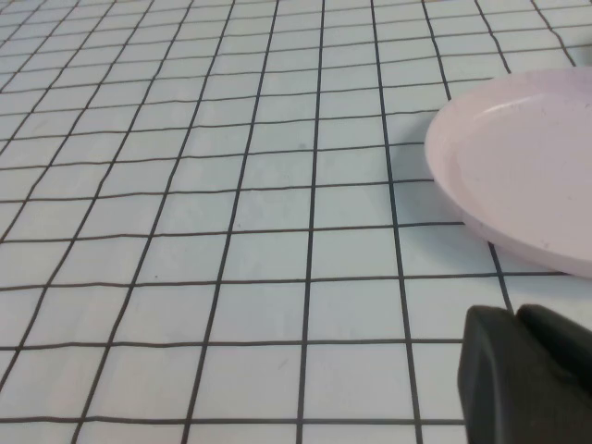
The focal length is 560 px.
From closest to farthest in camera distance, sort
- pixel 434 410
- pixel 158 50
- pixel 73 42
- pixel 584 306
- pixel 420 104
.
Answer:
pixel 434 410 < pixel 584 306 < pixel 420 104 < pixel 158 50 < pixel 73 42

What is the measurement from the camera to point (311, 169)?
14.50 inches

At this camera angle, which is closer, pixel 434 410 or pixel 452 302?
pixel 434 410

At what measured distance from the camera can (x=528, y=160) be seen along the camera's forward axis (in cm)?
34.0

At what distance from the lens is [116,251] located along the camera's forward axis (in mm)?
334

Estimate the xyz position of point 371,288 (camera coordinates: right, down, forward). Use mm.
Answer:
(41, 30, 286)

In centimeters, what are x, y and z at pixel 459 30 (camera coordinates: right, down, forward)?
(14.5, -17.3, 48.8)

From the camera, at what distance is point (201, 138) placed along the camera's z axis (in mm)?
416

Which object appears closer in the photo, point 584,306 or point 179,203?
point 584,306

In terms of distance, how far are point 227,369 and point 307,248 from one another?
0.09m

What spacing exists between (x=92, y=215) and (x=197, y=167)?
0.249ft

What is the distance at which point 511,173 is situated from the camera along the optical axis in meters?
0.33

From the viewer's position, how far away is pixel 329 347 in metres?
0.26

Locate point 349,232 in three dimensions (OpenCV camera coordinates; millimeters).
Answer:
(33, 2, 319)

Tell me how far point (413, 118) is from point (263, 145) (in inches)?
4.27

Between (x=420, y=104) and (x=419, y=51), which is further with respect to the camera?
(x=419, y=51)

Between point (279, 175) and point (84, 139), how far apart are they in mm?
171

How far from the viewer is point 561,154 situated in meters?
0.34

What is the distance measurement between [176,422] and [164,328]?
2.13 inches

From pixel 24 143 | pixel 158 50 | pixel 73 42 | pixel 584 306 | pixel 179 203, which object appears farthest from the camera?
pixel 73 42

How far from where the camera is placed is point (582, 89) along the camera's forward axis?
0.38 m

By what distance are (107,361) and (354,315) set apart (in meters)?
0.12

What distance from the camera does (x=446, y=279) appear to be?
0.932ft
